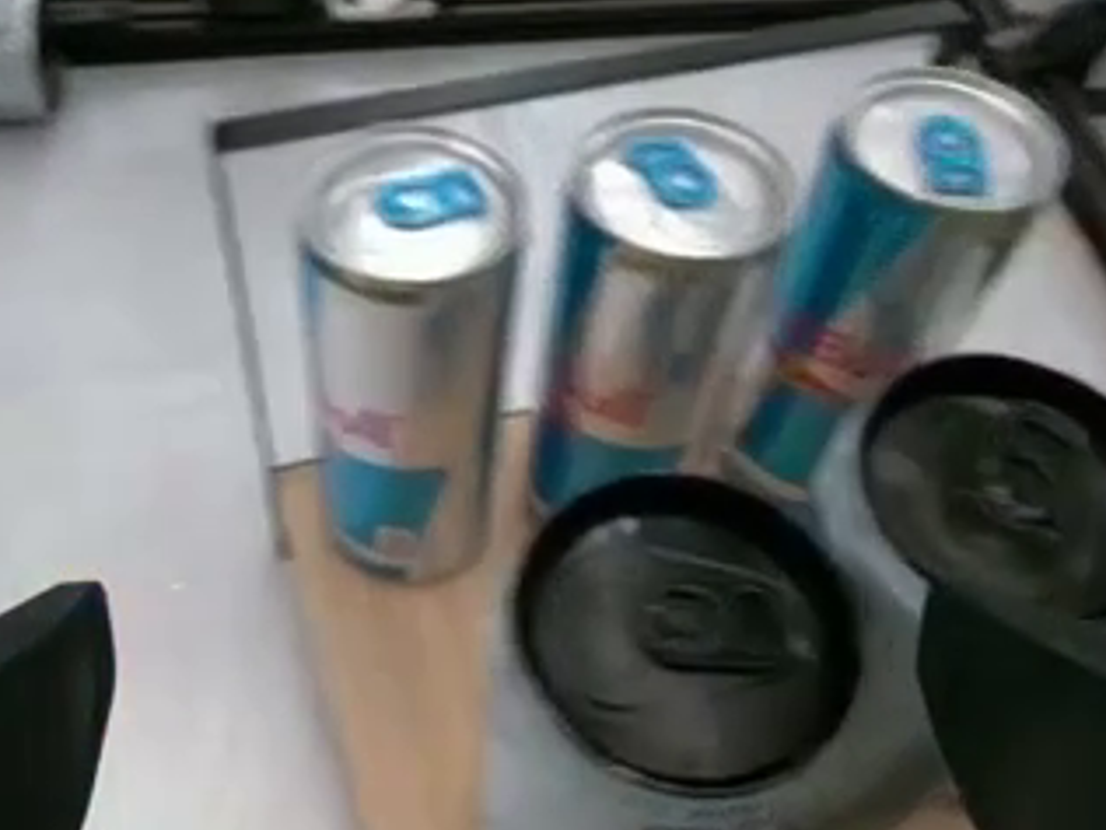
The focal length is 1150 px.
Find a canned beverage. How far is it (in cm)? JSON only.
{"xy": [677, 197], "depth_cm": 25.8}
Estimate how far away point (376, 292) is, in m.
0.247
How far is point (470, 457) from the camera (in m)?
0.302
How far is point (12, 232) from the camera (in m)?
0.504
